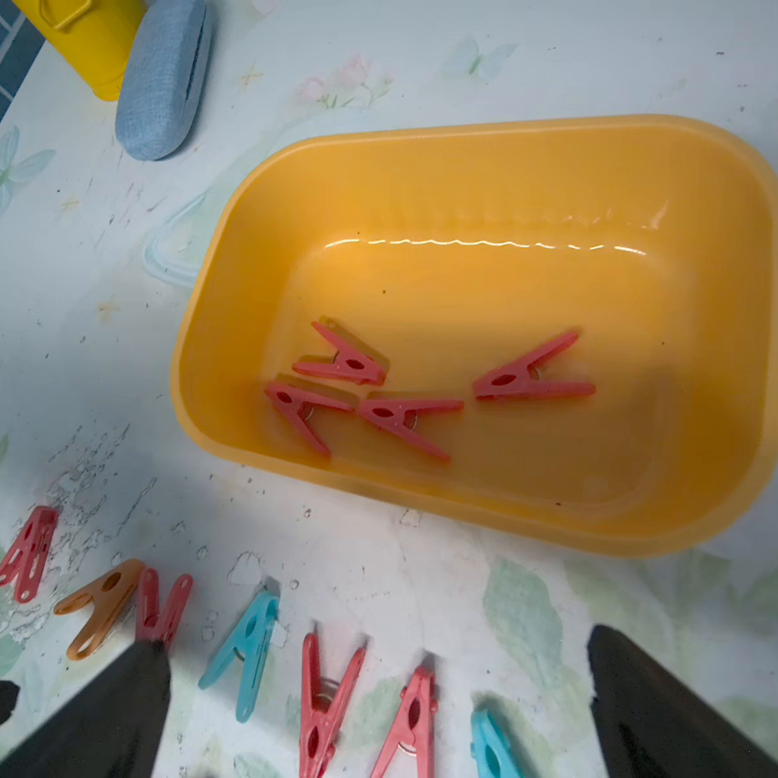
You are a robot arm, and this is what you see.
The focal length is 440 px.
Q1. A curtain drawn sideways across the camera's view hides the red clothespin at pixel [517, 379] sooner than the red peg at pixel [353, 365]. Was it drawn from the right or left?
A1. Right.

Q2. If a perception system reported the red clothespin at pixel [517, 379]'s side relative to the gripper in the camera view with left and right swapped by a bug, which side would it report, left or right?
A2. Left.

